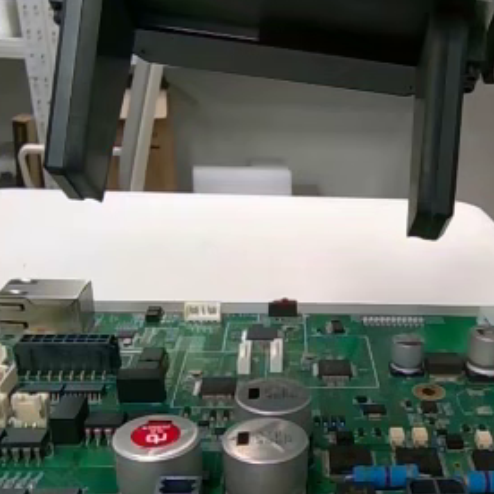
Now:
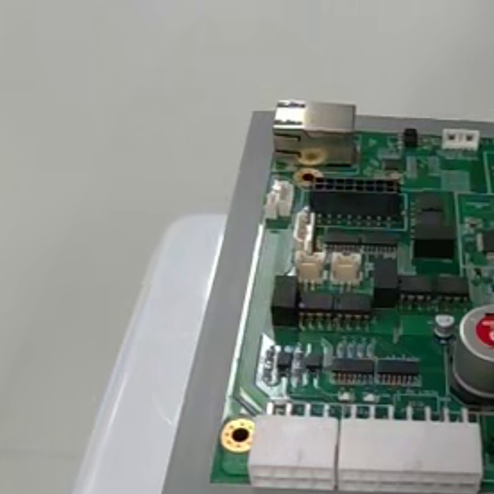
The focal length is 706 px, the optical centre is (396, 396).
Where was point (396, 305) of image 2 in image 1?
[81, 441]
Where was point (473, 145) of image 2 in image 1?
[216, 317]
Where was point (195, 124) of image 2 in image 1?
hidden
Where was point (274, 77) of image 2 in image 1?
hidden
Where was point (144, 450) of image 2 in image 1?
out of view
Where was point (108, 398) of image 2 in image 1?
out of view
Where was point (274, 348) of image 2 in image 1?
out of view
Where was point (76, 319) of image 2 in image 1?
out of view
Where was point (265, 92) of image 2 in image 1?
hidden
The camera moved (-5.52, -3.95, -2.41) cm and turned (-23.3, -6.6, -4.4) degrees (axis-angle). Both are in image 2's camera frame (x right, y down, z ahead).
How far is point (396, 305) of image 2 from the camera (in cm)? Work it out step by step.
Match in image 1: (81, 441)
Lens distortion: small
Without the rotation = (81, 441) rotated by (23.3, 6.6, 4.4) degrees = (167, 126)
Shift in x = 167 - 396 = -229 px
Pixels from centre = 167 - 396 = -229 px
Depth = (focal length * move right - pixels from centre * move ahead) / shift = (706 * (-5.52) - (-229) * (-2.41)) / (-229) = (-3897.12 - 551.89) / (-229) = -4449.01 / (-229) = 19.4 cm
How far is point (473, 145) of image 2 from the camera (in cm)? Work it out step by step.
Match in image 1: (216, 317)
Lens distortion: small
Without the rotation = (216, 317) rotated by (23.3, 6.6, 4.4) degrees = (301, -13)
Shift in x = 301 - 473 = -172 px
Pixels from centre = 301 - 396 = -95 px
Depth = (focal length * move right - pixels from centre * move ahead) / shift = (706 * (-5.52) - (-95) * (-2.41)) / (-172) = (-3897.12 - 228.95) / (-172) = -4126.07 / (-172) = 24.0 cm
